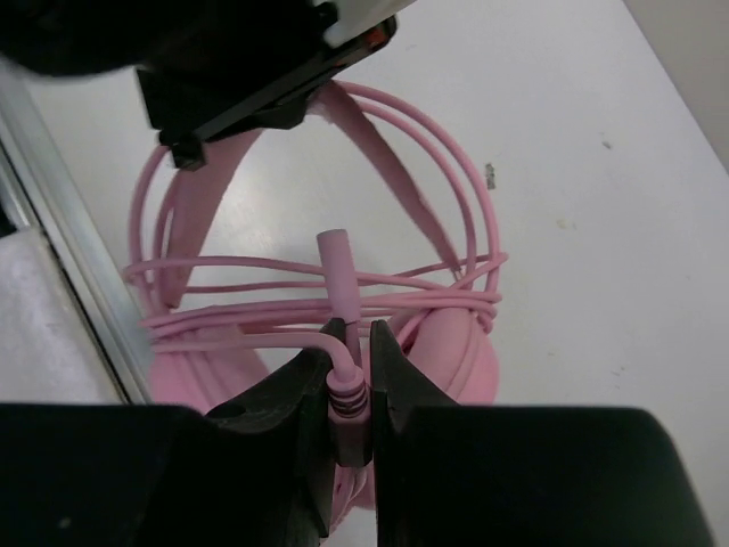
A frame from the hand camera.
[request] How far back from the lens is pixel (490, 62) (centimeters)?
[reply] roughly 53.1 cm
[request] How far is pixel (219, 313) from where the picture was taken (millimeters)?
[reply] roughly 195 mm
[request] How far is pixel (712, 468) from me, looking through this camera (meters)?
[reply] roughly 0.498 m
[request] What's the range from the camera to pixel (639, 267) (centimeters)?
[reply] roughly 52.4 cm
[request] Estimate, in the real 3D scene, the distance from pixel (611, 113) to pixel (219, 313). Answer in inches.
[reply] roughly 21.9 in
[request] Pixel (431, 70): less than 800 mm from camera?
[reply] yes
